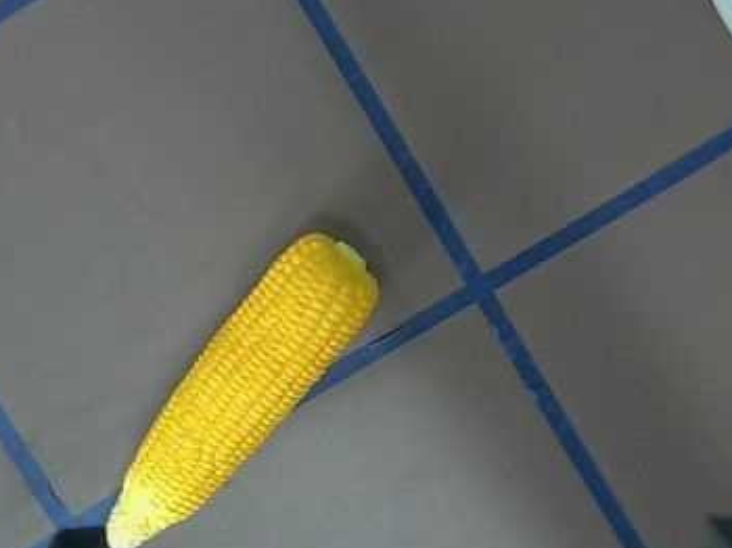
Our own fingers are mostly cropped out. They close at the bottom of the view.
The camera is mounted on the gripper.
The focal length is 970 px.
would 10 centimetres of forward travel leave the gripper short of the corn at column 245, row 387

Yes.

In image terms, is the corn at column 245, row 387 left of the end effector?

Yes.

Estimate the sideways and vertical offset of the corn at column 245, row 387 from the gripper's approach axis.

Left 4.7 centimetres / down 5.8 centimetres.

